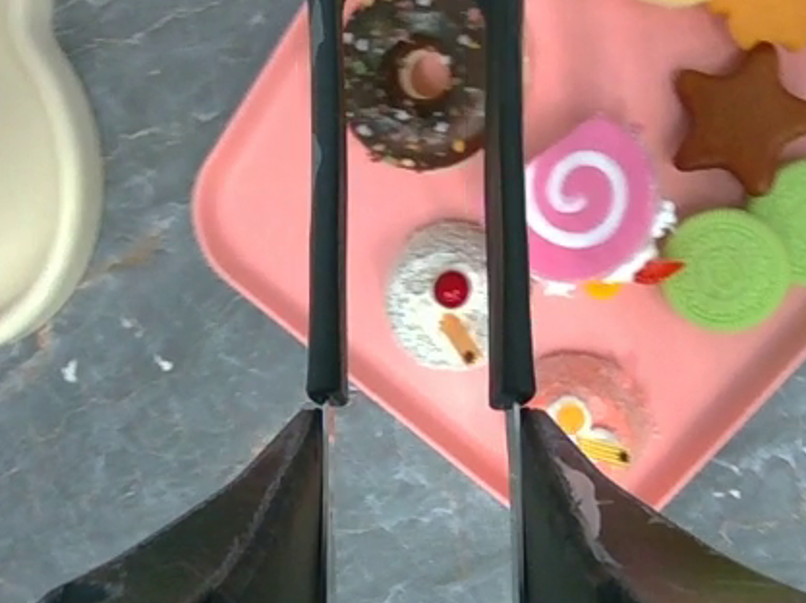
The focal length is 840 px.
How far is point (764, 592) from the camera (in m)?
0.07
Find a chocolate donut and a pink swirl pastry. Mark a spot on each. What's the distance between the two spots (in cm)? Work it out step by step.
Chocolate donut: pixel (418, 18), depth: about 27.9 cm
Pink swirl pastry: pixel (600, 213), depth: about 27.6 cm
Offset across the image: about 8.9 cm
Depth offset = 27.9 - 27.6 = 0.3 cm
Total distance = sqrt(offset across the image^2 + depth offset^2) = sqrt(8.9^2 + 0.3^2) = 8.9 cm
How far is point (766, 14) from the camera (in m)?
0.27
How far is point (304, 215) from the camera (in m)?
0.33
